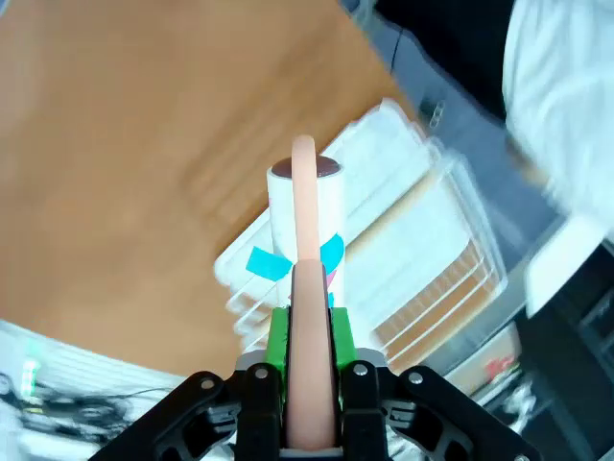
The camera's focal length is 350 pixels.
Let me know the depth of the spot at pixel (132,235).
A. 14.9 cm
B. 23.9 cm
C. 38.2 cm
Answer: C
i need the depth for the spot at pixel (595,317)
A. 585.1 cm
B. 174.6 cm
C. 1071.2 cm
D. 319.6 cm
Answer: D
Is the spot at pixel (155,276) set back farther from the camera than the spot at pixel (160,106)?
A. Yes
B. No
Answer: A
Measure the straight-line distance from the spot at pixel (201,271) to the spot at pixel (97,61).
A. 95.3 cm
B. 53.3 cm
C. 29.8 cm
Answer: C
